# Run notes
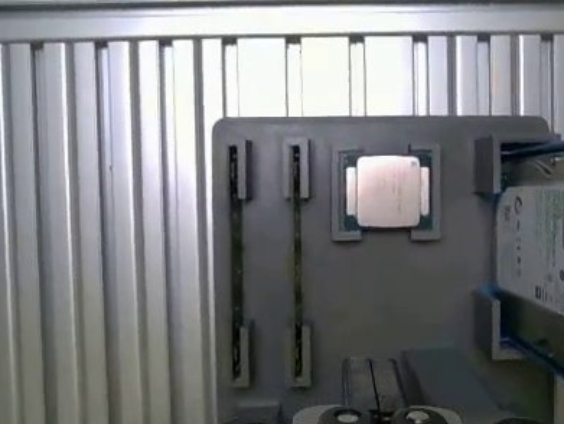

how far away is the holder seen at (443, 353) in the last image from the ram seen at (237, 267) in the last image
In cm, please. about 13.5 centimeters
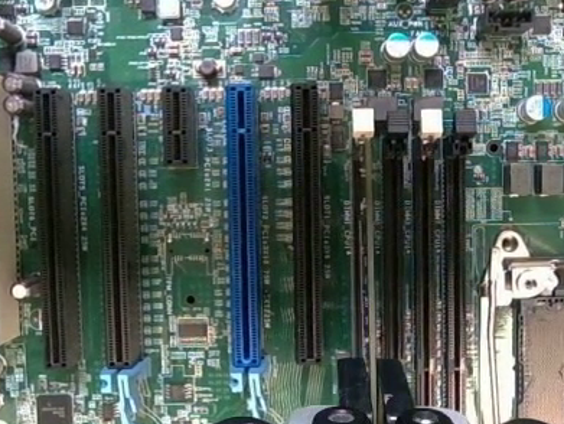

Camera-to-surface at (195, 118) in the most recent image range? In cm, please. about 19.0 centimeters
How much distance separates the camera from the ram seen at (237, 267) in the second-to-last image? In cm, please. about 34.9 centimeters
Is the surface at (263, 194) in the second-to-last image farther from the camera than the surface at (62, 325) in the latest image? yes
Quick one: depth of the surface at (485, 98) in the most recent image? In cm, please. about 18.5 centimeters
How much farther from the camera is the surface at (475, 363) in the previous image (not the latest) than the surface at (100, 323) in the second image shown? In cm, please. 14.8 centimeters
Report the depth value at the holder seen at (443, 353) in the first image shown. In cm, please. about 33.3 centimeters
